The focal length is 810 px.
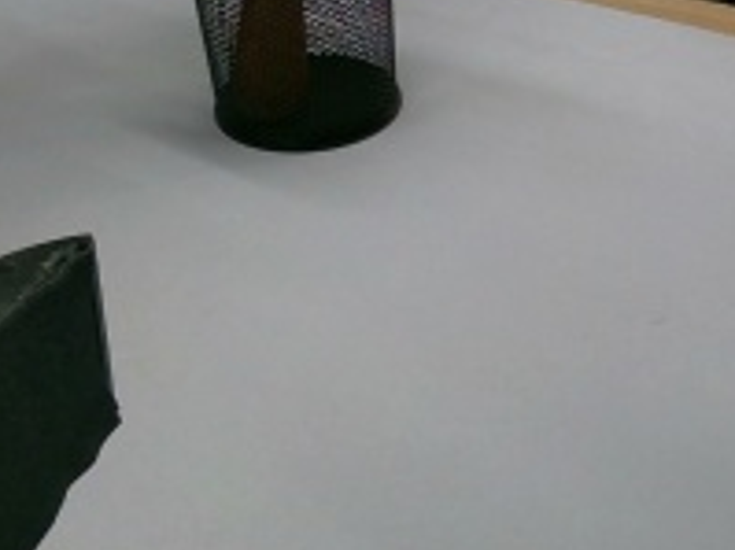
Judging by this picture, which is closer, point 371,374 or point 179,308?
point 371,374

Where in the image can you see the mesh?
[275, 9]

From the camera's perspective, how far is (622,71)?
372 mm

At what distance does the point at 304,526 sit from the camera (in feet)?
0.643

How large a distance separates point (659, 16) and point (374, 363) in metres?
0.336

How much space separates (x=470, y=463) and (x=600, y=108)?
0.656ft

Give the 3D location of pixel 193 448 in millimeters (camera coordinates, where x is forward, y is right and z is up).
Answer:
(215, -45, -45)

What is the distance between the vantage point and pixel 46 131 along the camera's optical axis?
0.354 m

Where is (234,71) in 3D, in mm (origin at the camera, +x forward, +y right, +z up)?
(316, -52, 81)

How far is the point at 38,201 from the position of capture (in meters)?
0.311

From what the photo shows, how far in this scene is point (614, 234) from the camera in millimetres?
275

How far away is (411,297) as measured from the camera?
25.7 centimetres

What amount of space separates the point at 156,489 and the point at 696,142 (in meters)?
0.243

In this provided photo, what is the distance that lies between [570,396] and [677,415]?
28mm

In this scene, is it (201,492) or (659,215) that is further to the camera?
(659,215)

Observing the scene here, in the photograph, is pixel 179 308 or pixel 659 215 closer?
pixel 179 308

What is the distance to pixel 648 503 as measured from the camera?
194mm

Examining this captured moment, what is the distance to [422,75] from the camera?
378mm
